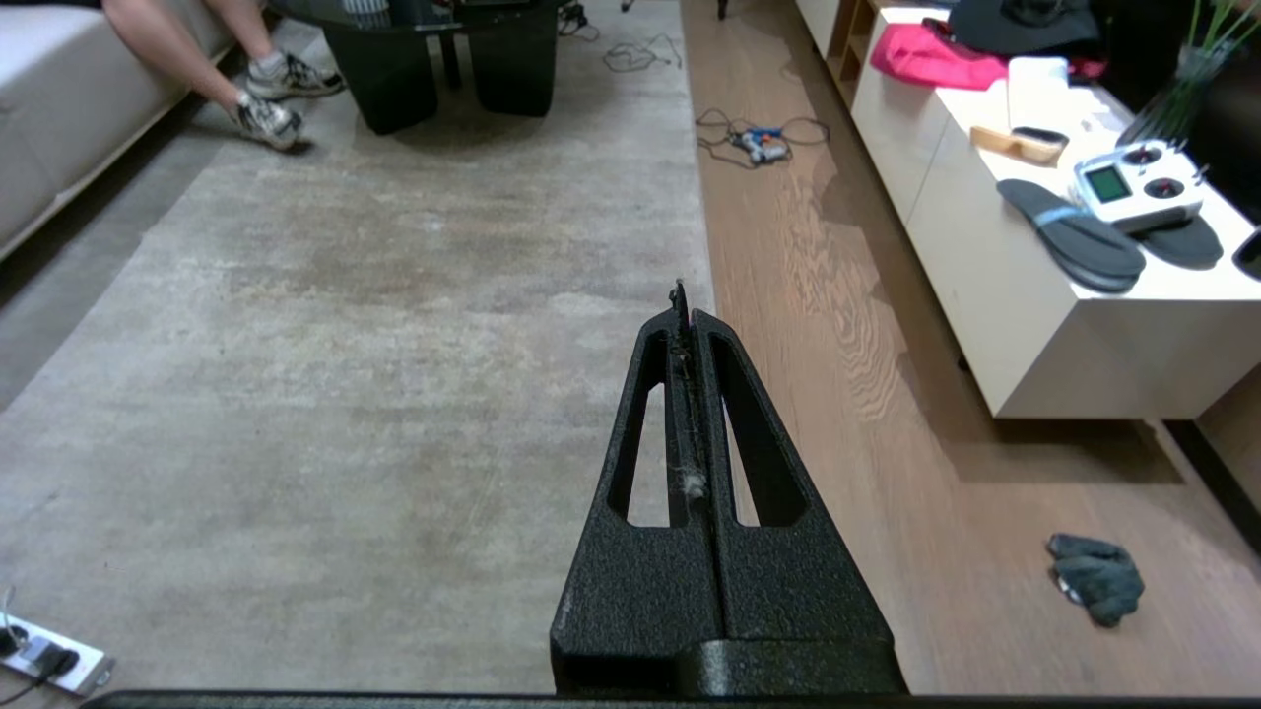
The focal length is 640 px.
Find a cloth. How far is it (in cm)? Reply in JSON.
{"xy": [1097, 576], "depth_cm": 100.1}
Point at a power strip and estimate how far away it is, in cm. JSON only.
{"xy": [45, 657], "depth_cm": 91.4}
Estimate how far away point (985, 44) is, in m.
1.452
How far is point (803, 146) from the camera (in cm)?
197.0
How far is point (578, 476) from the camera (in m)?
1.168
